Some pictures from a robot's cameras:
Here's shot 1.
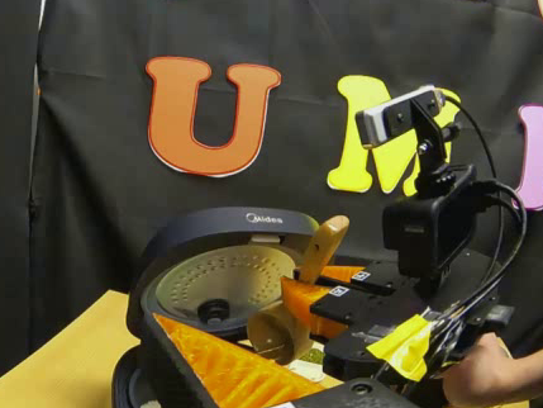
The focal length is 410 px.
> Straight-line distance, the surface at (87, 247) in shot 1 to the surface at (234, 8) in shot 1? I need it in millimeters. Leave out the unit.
747
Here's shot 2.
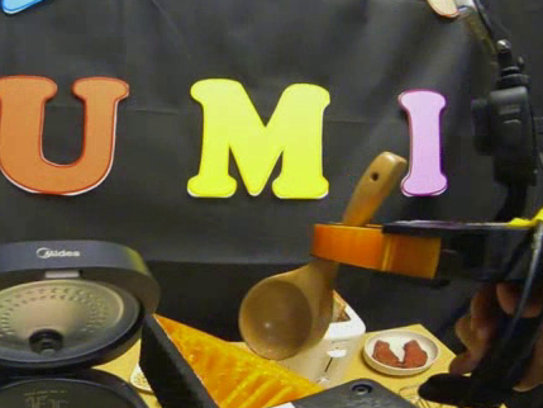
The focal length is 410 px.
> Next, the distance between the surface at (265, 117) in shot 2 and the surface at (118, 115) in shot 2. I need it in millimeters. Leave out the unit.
330
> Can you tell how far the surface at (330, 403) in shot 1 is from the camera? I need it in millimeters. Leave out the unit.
93
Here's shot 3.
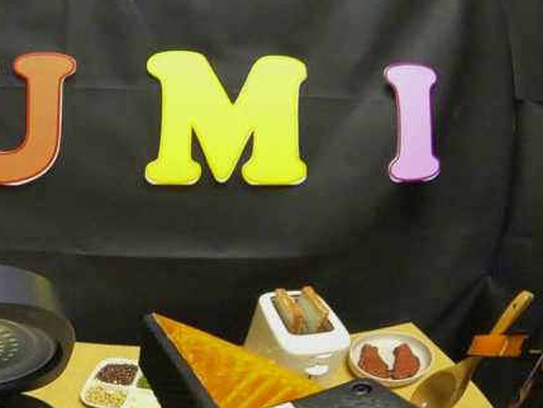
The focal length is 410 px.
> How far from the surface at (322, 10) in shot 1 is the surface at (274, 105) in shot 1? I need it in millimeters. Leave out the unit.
291
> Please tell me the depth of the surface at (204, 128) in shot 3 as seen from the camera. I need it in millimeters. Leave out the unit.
758
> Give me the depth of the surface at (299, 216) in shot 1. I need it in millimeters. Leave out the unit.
397
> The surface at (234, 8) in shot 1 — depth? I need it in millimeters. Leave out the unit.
854
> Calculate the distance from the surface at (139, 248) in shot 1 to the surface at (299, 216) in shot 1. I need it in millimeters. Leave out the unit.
612
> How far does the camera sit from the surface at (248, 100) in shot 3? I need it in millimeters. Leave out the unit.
776
